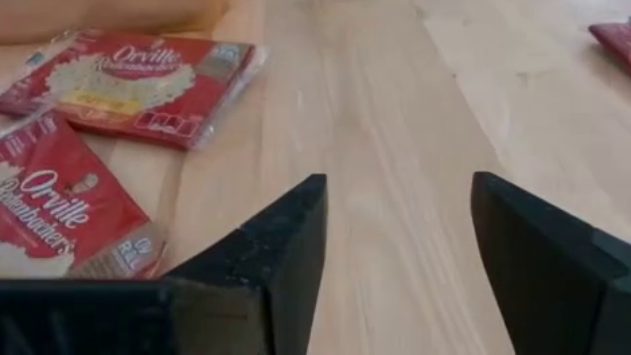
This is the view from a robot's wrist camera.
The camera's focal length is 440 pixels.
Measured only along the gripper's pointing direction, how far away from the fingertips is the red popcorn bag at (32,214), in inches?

3.5

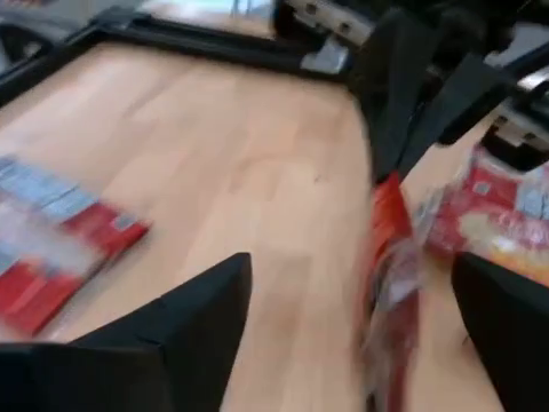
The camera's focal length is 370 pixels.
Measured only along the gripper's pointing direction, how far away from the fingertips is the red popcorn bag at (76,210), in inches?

6.5

